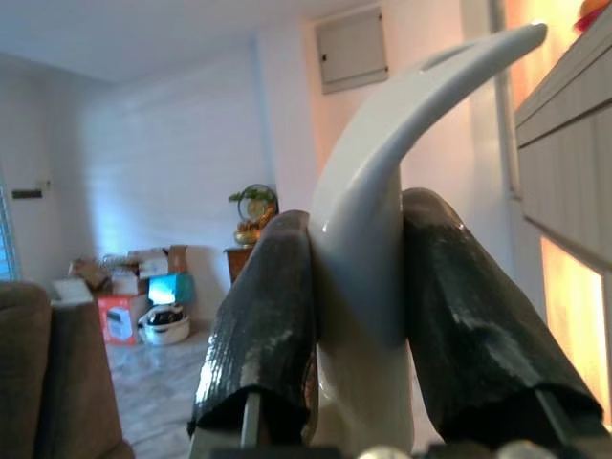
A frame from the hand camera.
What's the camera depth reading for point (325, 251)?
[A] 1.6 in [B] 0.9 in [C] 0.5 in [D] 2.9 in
[D]
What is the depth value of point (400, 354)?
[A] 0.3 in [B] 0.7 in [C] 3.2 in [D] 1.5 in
[C]
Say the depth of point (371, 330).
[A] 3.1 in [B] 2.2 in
[A]
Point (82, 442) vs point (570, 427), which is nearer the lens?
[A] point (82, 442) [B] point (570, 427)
[B]
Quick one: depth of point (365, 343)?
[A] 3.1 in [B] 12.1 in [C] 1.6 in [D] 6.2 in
[A]
